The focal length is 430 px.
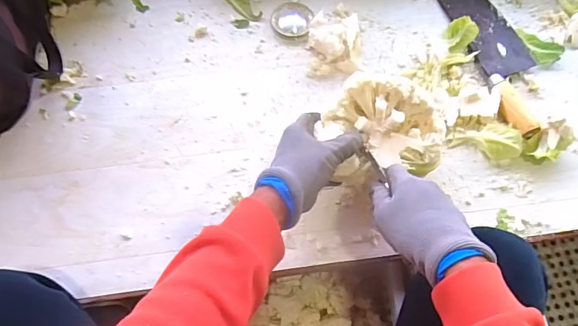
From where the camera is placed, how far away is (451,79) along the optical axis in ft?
2.04

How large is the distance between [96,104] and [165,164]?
0.14m

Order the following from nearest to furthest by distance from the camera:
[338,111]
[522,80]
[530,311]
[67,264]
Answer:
[530,311] → [338,111] → [67,264] → [522,80]

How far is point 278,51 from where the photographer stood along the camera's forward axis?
654 millimetres

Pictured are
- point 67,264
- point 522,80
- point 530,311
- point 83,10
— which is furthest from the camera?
point 83,10

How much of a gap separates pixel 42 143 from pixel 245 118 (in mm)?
277

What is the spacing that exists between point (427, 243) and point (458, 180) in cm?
25.4

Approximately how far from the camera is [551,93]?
0.63m

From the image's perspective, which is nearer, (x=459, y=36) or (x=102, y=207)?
(x=102, y=207)

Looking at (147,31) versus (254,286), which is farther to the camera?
(147,31)

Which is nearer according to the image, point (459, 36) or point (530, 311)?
point (530, 311)

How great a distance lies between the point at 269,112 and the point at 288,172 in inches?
8.46

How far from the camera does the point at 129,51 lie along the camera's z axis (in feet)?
2.15

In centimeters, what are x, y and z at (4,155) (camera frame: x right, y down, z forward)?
(-39.2, -1.0, 61.2)

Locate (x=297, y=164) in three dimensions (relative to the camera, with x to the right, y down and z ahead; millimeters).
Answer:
(9, 2, 420)

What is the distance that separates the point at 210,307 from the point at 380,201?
0.616 ft

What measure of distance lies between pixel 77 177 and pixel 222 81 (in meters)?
0.24

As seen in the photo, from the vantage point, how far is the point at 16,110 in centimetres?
61.0

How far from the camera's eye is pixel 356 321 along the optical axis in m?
0.62

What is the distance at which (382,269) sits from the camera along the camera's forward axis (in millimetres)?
614

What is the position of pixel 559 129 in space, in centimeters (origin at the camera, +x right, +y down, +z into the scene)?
(36.5, -4.5, 55.8)

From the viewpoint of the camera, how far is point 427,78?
0.61 metres

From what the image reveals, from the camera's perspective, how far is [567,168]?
57.7 centimetres
